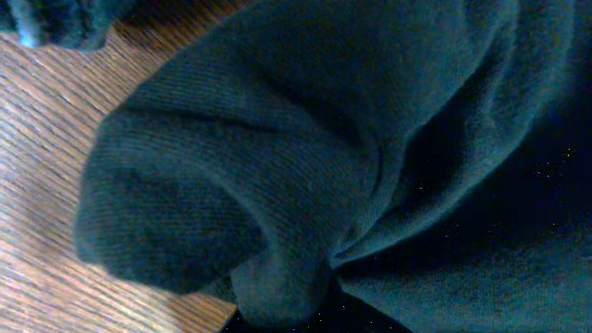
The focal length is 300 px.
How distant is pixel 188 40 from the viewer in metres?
0.08

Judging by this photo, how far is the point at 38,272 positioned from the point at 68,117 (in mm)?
44

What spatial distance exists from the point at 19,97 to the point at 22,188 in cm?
2.3

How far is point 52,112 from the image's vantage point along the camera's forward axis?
3.04 inches

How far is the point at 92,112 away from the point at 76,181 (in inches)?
0.77

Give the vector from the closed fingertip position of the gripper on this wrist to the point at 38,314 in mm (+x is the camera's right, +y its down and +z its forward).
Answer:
(-72, 8, -11)

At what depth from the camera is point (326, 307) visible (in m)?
0.06

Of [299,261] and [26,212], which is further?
[26,212]

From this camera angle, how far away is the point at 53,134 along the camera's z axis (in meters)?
0.08

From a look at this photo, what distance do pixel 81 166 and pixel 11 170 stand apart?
0.01 meters

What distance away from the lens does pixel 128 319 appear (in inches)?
3.61

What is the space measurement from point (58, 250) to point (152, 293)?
0.03m

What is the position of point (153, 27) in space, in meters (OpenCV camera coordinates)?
(-0.039, -0.038, 0.081)

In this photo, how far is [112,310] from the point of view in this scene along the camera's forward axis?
0.09 metres

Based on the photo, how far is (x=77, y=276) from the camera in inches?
3.36

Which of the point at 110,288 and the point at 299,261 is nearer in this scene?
the point at 299,261

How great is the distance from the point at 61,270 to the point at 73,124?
0.04 m

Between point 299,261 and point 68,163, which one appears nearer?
point 299,261

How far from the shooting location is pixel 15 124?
7.5cm

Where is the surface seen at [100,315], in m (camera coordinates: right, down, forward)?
(-0.059, 0.045, 0.089)

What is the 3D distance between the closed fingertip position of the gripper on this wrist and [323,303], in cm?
3.3

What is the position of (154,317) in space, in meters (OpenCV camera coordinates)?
(-0.045, 0.047, 0.094)

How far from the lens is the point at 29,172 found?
7.8 cm
